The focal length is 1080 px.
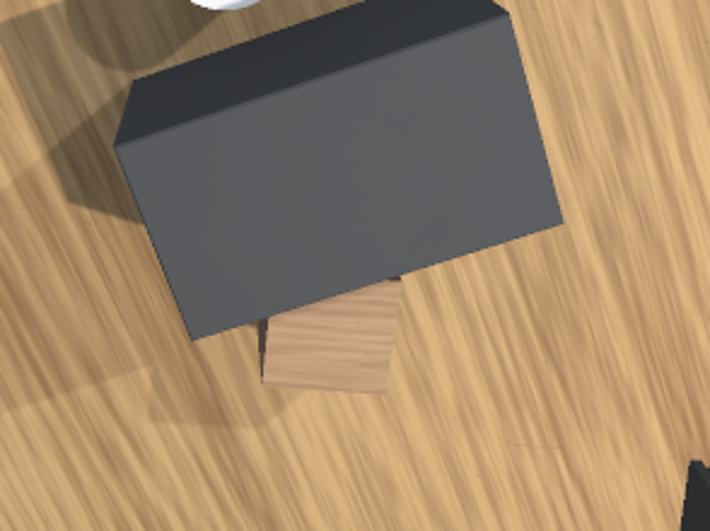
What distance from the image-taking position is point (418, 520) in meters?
0.461

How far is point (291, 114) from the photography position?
30.1cm

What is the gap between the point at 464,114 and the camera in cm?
30.7

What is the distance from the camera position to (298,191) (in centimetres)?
31.1

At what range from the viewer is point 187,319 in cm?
32.3

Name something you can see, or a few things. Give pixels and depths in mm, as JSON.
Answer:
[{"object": "block", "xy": [332, 341], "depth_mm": 373}, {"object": "box", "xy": [336, 153], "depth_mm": 307}]

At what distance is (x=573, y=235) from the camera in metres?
0.416

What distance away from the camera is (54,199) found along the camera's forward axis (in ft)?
1.264

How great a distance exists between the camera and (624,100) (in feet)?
1.300
